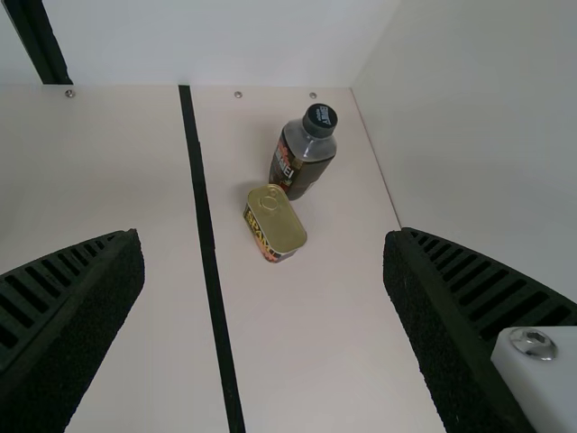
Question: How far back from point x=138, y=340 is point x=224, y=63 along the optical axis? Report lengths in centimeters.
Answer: about 15.3 cm

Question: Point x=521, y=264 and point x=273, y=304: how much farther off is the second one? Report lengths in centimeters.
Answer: about 7.4 cm

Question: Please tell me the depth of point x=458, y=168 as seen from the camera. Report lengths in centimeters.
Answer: about 47.0 cm

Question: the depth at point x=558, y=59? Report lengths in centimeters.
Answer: about 34.2 cm

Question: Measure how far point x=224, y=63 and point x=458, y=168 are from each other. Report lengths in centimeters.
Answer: about 39.0 cm

